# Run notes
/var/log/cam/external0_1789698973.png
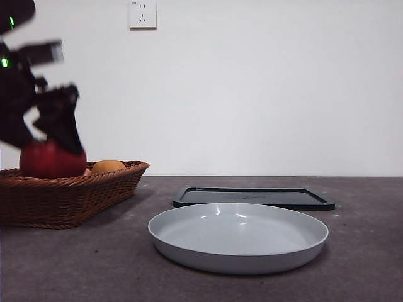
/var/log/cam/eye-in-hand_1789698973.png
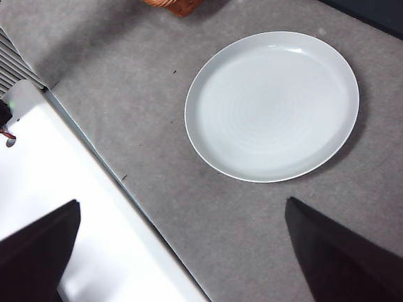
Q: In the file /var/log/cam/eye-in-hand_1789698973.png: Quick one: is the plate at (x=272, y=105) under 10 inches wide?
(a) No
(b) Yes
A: (b)
